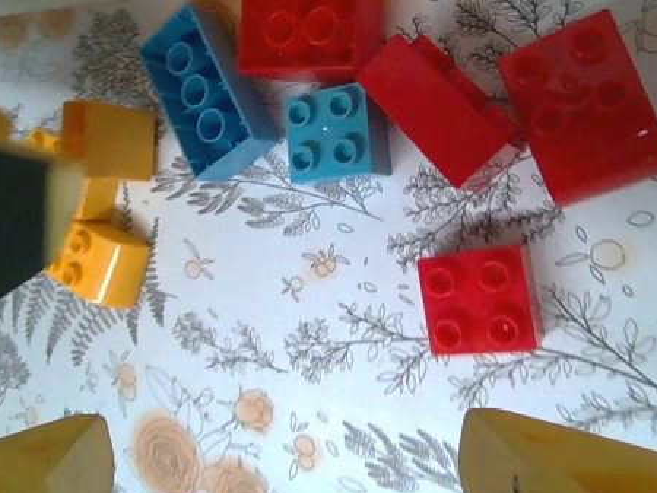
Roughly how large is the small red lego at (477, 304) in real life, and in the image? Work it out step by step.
Real span ≈ 3.2 cm
Edges: (425, 313), (534, 295)
Apparent span = √((534 - 425)² + (313 - 295)²) = 110 px
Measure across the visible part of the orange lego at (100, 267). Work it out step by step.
Real span ≈ 3.4 cm
Edges: (86, 298), (119, 229)
Apparent span = √((119 - 86)² + (298 - 229)²) = 76 px
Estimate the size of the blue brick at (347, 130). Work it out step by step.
Real span ≈ 3.4 cm
Edges: (288, 136), (385, 127)
Apparent span = √((385 - 288)² + (136 - 127)²) = 97 px
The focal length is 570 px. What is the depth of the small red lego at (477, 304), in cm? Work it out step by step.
Distance = focal length · real span / apparent span = 570 · 3.2 / 110 = 16.6 cm
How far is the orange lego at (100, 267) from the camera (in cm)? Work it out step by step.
Distance = focal length · real span / apparent span = 570 · 3.4 / 76 = 25.5 cm
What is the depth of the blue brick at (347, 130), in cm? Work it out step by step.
Distance = focal length · real span / apparent span = 570 · 3.4 / 97 = 20.0 cm
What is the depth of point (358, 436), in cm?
21.4
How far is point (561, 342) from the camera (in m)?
0.18
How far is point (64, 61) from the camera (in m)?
0.29
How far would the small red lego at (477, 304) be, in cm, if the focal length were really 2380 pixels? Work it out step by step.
Distance = focal length · real span / apparent span = 2380 · 3.2 / 110 = 69.2 cm
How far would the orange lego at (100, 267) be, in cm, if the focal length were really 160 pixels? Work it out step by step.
Distance = focal length · real span / apparent span = 160 · 3.4 / 76 = 7.2 cm
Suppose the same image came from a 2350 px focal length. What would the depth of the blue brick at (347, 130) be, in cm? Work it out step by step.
Distance = focal length · real span / apparent span = 2350 · 3.4 / 97 = 82.4 cm
